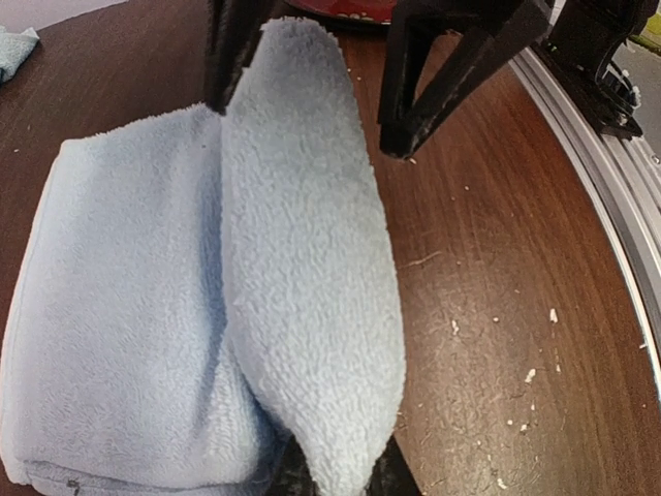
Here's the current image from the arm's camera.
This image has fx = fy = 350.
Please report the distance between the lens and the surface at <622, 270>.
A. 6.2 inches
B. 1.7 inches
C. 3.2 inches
A. 6.2 inches
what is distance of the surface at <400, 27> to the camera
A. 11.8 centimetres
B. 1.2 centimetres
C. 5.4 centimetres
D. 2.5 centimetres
A. 11.8 centimetres
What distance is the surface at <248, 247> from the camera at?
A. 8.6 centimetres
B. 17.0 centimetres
A. 8.6 centimetres
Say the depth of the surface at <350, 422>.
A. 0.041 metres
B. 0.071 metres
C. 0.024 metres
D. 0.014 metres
B. 0.071 metres
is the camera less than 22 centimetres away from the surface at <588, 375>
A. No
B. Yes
B. Yes
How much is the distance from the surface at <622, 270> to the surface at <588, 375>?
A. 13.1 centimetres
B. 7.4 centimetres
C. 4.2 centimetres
B. 7.4 centimetres
